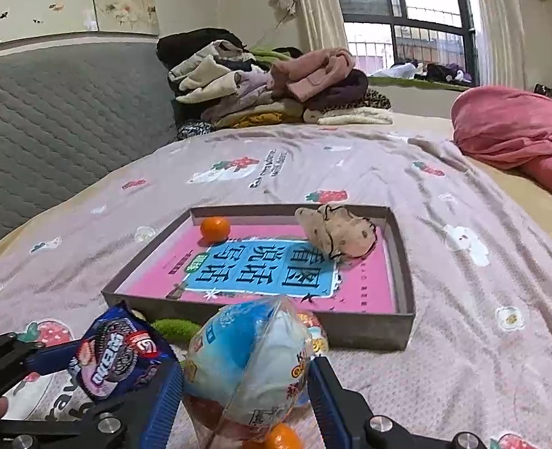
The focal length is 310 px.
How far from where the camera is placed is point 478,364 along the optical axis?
0.611 feet

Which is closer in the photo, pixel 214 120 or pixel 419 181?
pixel 419 181

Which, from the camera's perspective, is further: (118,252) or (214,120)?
(214,120)

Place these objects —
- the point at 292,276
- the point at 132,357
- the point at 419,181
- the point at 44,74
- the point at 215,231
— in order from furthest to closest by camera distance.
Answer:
the point at 44,74, the point at 419,181, the point at 215,231, the point at 292,276, the point at 132,357

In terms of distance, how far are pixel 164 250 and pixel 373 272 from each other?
0.268 meters

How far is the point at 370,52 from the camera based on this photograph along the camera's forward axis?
2914 mm

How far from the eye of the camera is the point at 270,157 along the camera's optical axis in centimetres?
75.1

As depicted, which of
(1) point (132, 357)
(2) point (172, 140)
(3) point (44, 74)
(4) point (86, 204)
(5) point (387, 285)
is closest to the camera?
(1) point (132, 357)

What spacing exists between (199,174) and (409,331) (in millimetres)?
590

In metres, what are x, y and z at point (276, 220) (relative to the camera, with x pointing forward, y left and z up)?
(0.441, -0.001, 0.005)

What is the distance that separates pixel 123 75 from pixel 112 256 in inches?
41.33

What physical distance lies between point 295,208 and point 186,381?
34.7cm

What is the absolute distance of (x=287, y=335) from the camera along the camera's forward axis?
4.00 inches

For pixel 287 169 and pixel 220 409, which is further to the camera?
pixel 287 169

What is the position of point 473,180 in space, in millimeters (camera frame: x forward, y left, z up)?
(528, -397, 109)

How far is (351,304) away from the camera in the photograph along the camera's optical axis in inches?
10.45

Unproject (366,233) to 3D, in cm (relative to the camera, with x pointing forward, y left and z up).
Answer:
(33.1, -9.9, -0.7)

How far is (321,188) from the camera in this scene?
1.824 feet

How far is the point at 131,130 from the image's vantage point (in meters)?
1.112

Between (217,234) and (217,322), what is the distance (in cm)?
30.1

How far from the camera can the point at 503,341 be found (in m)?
0.203

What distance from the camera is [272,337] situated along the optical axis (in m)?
0.099

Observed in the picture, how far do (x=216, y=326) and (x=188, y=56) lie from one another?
1.597 m
